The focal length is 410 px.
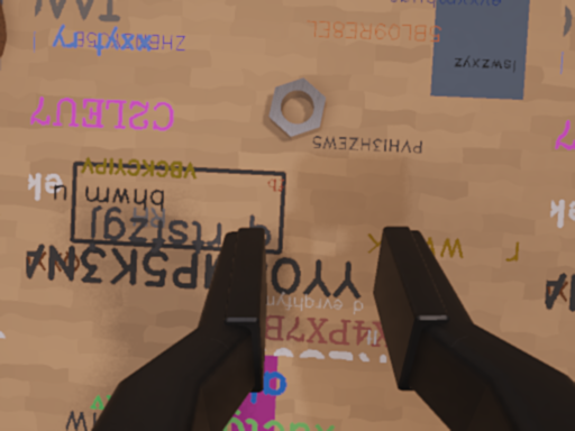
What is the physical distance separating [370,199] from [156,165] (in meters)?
0.115

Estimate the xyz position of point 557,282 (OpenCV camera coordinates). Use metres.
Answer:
(0.141, 0.035, 0.215)

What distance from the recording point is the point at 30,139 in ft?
0.731

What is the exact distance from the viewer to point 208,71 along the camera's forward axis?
0.219 metres

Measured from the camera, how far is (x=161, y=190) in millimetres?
221

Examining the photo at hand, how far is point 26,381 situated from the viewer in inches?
8.90

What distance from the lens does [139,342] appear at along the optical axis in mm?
223

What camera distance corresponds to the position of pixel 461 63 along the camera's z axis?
0.702ft

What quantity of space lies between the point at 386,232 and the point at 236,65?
15.3 cm

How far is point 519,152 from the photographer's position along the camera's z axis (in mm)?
214

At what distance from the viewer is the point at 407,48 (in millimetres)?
215

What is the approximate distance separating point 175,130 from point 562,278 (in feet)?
0.712

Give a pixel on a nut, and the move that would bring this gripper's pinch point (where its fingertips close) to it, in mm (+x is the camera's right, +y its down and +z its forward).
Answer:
(291,93), offset (-7, -74, 99)

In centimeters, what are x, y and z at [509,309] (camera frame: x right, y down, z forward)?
(11.6, 4.9, 21.6)

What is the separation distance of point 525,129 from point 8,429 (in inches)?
12.63
